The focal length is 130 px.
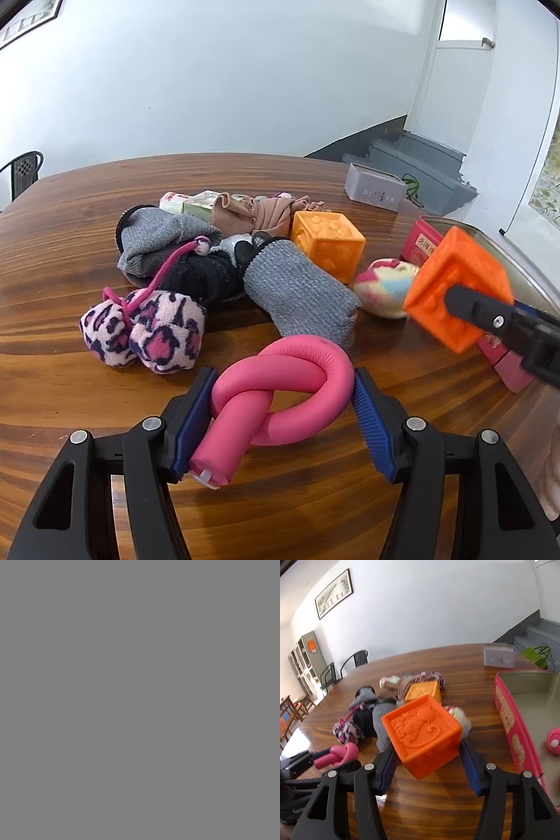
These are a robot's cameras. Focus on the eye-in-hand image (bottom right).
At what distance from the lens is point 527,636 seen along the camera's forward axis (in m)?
1.22

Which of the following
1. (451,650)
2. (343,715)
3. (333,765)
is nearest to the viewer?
(333,765)

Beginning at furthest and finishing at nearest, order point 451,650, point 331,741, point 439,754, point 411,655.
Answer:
point 411,655 → point 451,650 → point 331,741 → point 439,754

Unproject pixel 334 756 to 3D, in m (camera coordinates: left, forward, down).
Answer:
(0.125, 0.150, 0.079)

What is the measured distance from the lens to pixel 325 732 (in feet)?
1.01

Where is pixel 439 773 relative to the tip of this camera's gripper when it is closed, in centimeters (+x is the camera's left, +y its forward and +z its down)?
(-1.4, 3.0, 5.4)

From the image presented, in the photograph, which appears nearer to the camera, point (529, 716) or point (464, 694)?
point (529, 716)

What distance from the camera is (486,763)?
0.07 m

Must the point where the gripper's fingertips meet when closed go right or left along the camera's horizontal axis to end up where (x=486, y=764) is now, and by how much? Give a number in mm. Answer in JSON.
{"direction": "right", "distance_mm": 34}

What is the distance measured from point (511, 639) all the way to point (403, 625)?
157.2 centimetres

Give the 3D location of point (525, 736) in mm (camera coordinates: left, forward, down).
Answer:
(-114, 105, 38)

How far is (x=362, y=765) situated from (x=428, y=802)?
0.13 meters

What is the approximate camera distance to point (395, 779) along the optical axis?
0.533 feet

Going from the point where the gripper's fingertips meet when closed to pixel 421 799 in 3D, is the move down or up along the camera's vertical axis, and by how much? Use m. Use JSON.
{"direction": "down", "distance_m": 0.081}

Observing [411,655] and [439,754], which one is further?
[411,655]

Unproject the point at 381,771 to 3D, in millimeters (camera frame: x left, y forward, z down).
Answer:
(25, 71, 44)

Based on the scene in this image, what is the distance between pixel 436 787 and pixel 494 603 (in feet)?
6.39

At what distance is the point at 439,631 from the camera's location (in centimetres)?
165.3

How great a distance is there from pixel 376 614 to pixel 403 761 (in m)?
2.26

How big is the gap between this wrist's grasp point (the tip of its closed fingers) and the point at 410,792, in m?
0.08

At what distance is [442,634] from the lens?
5.506 ft

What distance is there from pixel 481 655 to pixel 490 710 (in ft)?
1.08

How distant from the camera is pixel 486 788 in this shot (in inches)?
2.18

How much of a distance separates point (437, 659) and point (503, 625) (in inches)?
60.89

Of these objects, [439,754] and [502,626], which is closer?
[439,754]

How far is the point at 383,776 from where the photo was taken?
0.07m

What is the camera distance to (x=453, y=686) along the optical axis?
322 mm
